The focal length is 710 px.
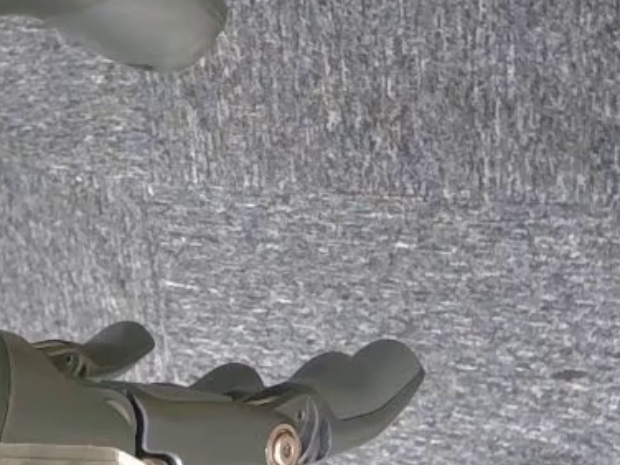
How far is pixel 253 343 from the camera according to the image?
2.703 ft

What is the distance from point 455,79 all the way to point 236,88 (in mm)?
222

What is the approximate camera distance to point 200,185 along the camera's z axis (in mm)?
781

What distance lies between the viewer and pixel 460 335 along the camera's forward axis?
0.715 metres

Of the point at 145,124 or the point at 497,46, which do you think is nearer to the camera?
the point at 497,46

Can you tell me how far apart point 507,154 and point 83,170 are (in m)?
0.493

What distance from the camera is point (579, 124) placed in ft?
1.990

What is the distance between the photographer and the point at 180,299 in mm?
848

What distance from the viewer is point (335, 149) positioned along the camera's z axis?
70.2 cm

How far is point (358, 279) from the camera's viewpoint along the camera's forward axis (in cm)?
74.0

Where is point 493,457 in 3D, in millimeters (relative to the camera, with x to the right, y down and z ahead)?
(179, 223, 744)

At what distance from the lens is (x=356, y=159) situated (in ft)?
2.284

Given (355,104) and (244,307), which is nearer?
(355,104)

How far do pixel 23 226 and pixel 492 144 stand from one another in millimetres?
613

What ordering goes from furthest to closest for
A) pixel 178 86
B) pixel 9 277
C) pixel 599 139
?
pixel 9 277
pixel 178 86
pixel 599 139

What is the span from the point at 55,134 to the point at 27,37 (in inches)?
4.79

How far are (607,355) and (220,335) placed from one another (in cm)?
40.7

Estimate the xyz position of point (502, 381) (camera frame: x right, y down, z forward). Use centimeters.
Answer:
(18.0, 14.2, 71.3)

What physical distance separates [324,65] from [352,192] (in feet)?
0.417

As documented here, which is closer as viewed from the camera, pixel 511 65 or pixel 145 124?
pixel 511 65

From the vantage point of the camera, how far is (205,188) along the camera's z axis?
2.557ft

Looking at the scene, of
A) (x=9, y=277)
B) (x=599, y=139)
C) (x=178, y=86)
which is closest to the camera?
(x=599, y=139)

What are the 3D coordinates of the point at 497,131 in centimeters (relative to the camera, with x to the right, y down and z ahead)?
(16.0, -8.9, 63.5)
